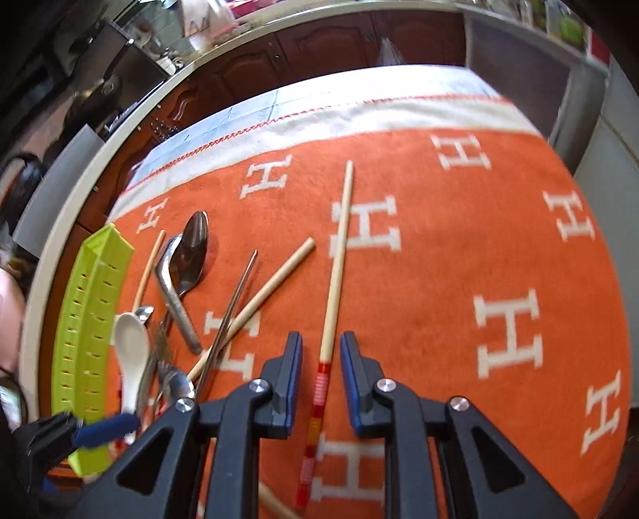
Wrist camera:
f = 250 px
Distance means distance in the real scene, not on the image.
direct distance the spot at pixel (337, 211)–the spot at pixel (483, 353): 13 cm
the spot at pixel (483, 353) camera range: 10 cm
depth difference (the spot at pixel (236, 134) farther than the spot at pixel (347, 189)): 10 cm
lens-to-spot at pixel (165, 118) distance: 55 cm
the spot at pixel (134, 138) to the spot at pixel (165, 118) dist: 17 cm
